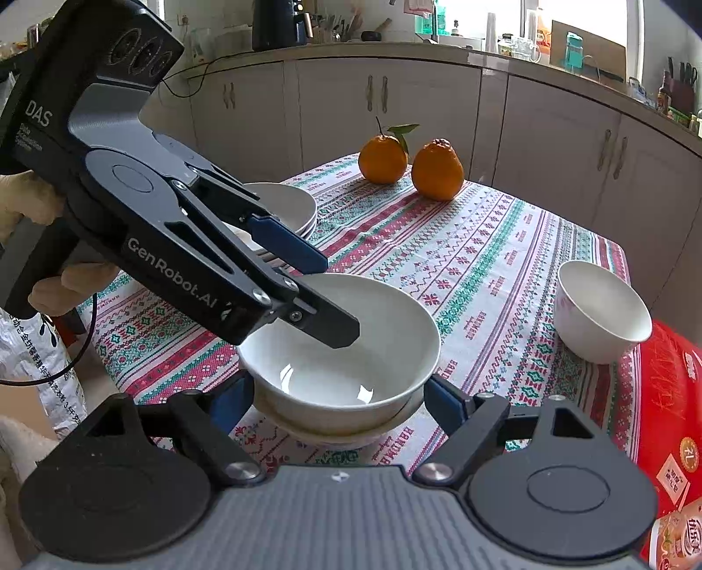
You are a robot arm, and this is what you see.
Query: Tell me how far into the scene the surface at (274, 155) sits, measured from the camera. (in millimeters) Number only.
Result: 1453
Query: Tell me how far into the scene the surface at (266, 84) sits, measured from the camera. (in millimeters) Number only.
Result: 1219
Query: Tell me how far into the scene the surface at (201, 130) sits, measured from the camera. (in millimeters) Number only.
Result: 1628
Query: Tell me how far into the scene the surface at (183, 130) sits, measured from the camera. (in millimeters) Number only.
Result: 1544
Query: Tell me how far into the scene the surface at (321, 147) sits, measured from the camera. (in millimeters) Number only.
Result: 1286
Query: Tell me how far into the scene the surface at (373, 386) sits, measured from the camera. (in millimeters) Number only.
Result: 170
